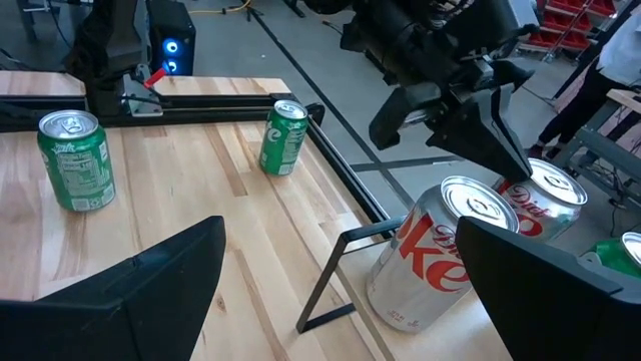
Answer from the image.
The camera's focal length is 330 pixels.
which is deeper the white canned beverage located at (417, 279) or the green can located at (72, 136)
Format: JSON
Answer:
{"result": "green can"}
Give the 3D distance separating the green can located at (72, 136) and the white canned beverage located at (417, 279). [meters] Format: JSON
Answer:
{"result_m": 0.374}
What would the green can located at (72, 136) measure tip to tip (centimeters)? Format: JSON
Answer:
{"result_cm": 12.5}
